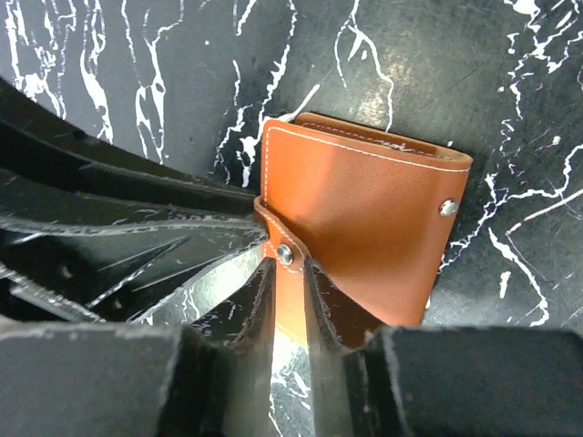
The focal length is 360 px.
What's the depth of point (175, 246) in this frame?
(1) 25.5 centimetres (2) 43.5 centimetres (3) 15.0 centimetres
3
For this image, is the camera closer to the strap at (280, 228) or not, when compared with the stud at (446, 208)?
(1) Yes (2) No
2
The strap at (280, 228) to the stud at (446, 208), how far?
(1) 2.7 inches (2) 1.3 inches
1
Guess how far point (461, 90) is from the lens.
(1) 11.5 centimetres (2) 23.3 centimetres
1
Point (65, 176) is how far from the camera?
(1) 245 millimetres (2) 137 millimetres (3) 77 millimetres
2
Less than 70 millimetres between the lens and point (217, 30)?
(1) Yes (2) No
2
